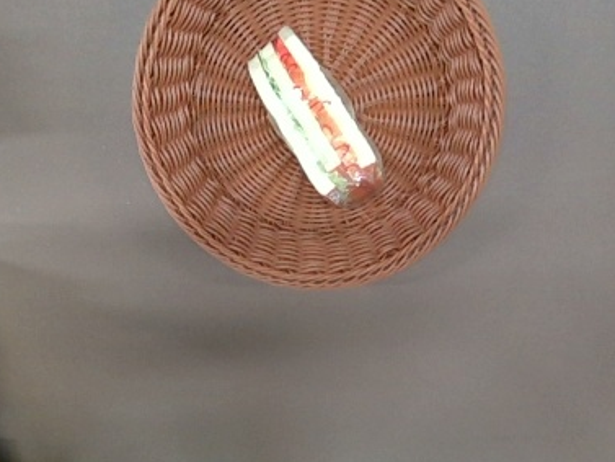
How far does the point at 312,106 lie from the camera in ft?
1.561

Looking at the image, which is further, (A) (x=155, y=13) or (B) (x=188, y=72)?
(B) (x=188, y=72)

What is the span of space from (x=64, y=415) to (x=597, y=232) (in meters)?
0.561

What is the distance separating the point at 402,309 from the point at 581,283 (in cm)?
17.1

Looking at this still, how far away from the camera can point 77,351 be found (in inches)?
24.82

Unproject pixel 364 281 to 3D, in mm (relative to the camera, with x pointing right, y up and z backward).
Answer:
(49, -44, -543)

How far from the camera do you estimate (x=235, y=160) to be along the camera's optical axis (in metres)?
0.565

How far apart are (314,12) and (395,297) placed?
10.38 inches

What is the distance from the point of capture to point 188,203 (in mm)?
543

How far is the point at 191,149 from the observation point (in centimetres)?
55.8

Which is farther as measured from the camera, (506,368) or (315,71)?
(506,368)

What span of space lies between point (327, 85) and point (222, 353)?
0.289m

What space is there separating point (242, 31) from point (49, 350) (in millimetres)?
362

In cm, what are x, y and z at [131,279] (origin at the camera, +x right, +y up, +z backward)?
(-17.0, -4.8, -61.0)

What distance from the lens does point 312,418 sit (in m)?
0.640

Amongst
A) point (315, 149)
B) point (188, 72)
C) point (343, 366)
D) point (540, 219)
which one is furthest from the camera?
point (343, 366)

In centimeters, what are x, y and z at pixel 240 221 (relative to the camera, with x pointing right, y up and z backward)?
(-5.9, 0.8, -56.8)

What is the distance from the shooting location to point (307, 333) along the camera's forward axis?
0.617 metres

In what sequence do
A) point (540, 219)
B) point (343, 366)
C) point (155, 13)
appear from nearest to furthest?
1. point (155, 13)
2. point (540, 219)
3. point (343, 366)

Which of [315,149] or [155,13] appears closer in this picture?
[315,149]

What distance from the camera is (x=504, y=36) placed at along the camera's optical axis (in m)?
0.547

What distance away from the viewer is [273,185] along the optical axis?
0.569 meters

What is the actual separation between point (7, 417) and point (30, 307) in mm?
131
